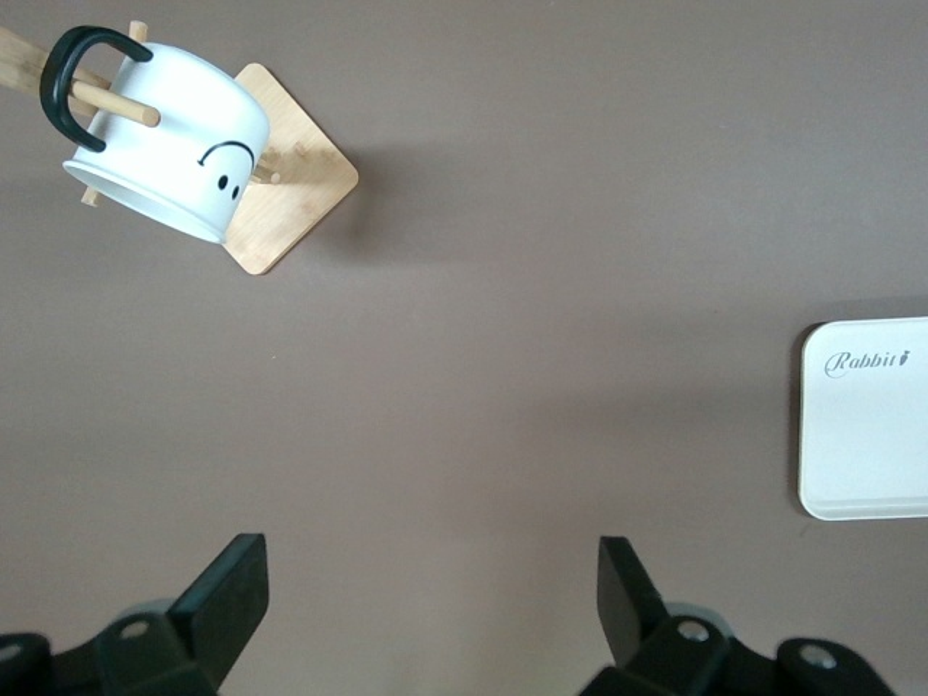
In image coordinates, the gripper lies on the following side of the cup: right.
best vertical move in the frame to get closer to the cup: up
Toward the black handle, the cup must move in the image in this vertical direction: up.
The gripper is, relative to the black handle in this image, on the right.
